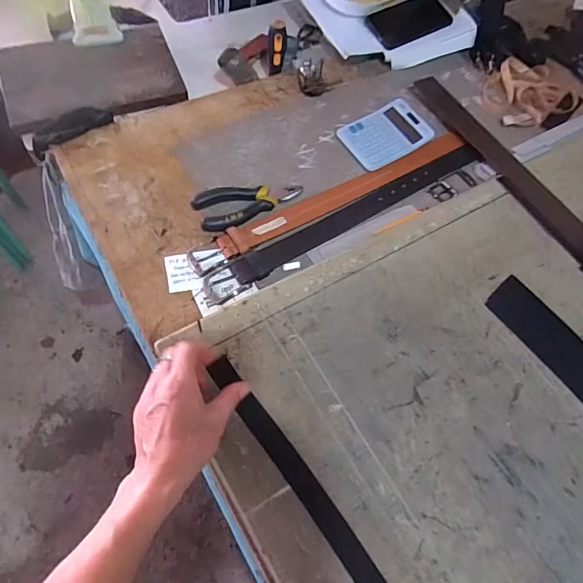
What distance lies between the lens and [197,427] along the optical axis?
0.40 metres

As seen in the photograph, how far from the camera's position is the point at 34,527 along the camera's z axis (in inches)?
42.60

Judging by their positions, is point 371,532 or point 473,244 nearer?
point 371,532

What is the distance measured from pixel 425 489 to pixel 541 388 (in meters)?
0.19

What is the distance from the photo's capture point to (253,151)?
26.25 inches

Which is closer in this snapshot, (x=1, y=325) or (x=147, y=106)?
(x=147, y=106)

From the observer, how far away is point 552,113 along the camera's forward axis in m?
0.79

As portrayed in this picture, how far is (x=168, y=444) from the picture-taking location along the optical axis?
377 millimetres

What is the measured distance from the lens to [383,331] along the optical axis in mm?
528

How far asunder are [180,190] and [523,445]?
1.786 feet

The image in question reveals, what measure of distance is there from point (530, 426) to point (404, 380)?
0.15 m

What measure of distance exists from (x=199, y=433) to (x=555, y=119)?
2.685ft

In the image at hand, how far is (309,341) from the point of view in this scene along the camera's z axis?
51.3 centimetres

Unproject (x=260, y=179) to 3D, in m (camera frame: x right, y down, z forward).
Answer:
(-0.046, -0.168, 0.644)

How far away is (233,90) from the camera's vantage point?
731 mm

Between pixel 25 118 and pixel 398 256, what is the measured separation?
0.61m

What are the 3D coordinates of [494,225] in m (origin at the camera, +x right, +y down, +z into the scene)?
(0.297, -0.097, 0.631)

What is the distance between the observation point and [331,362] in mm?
502

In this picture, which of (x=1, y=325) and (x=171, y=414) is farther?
(x=1, y=325)

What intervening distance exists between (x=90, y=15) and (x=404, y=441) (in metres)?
0.86

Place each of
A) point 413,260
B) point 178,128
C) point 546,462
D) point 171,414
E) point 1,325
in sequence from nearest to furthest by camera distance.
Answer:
point 171,414, point 546,462, point 413,260, point 178,128, point 1,325

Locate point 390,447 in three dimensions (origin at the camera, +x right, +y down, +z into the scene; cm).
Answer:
(10.7, 16.9, 46.7)

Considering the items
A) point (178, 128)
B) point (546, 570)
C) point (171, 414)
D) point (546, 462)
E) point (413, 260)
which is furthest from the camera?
point (178, 128)
